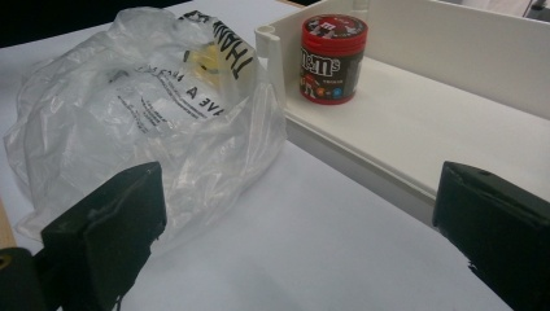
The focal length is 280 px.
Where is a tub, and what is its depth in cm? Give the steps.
Position in the image: (334, 58)
Endpoints: (302, 58), (361, 60)
Size in pixels = √((361 − 302)² + (60 − 58)²) = 59 px
True size ≈ 5.9 cm
Depth = focal length × true size / size in pixels = 280 × 5.9 / 59 = 28.0 cm
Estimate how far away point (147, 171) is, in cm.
7.3
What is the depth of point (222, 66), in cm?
31.3
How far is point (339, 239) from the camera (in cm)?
20.0
